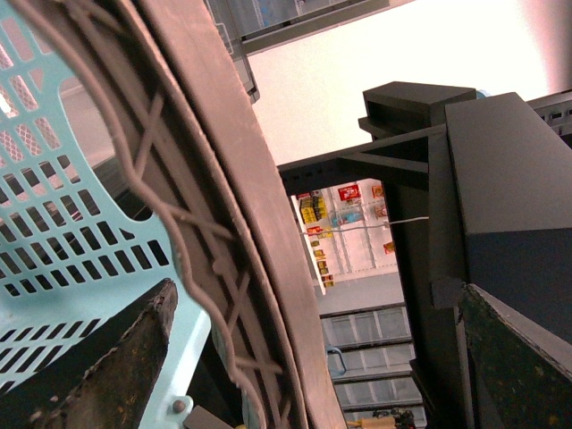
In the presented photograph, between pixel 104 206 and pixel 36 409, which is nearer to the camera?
pixel 36 409

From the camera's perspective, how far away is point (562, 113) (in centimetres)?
59.5

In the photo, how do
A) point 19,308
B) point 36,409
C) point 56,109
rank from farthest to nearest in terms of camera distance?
point 19,308 → point 56,109 → point 36,409

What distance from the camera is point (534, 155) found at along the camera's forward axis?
1.148 feet

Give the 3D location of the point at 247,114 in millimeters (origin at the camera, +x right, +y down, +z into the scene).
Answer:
(-8, -21, 73)

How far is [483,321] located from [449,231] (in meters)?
0.28

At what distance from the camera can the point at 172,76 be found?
0.06 m

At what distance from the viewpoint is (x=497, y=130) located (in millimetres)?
433

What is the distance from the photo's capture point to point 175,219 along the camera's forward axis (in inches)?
2.52

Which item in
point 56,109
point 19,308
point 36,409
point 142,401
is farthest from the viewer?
point 19,308

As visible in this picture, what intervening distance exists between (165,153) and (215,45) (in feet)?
0.08

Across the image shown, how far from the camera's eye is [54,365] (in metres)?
0.07

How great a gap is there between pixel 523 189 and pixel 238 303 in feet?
1.04

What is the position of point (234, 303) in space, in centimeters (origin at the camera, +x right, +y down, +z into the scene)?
(-1.0, 1.7, 6.9)

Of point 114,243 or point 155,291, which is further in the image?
point 114,243

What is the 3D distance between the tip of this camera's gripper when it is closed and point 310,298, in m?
0.02

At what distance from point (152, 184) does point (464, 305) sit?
0.09 meters

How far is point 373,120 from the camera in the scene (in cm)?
104.6

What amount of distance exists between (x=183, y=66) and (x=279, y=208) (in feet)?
0.11

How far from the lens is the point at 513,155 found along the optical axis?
14.34 inches

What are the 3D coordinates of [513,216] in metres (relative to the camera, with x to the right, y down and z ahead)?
(0.174, -0.001, 0.270)

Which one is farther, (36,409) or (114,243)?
(114,243)

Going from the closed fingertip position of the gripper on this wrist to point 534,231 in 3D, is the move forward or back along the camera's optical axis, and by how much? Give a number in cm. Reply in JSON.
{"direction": "forward", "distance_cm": 15.0}

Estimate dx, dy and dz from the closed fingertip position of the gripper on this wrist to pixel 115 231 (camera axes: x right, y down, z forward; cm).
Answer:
(-14.1, -1.2, 17.4)

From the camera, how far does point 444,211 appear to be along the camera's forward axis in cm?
38.1

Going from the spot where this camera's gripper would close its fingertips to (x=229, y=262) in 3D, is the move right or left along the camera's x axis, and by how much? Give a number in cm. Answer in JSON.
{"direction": "left", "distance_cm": 2.0}

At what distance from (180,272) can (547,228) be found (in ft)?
0.90
